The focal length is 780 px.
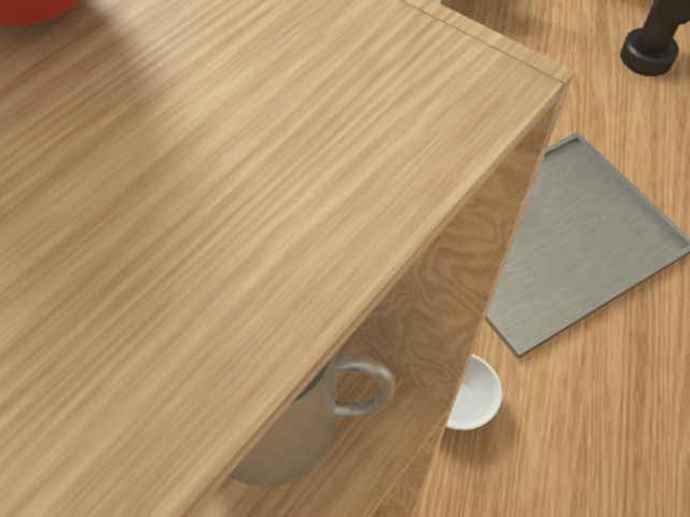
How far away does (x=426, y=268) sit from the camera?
0.44 meters

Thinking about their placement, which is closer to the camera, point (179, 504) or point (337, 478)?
point (179, 504)

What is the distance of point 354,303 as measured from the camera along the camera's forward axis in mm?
234

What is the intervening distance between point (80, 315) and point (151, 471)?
0.176 feet

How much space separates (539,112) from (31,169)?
17.8 cm

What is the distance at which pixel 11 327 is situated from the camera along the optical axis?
0.739ft

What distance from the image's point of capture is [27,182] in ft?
0.84

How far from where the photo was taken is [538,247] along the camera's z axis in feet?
3.29

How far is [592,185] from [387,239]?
884 millimetres

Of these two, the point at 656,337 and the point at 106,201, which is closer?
the point at 106,201

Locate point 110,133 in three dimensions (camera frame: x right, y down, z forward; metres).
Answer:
(-0.080, -0.043, 0.269)

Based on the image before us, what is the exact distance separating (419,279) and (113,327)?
0.814 feet

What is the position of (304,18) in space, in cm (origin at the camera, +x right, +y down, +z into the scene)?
(-1.6, -9.4, 30.6)

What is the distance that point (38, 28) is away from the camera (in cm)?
29.7

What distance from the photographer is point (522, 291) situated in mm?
964

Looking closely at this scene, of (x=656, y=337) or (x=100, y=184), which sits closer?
(x=100, y=184)

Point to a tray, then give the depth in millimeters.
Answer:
[578,247], 1005 millimeters

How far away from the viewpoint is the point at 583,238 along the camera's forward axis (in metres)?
1.01
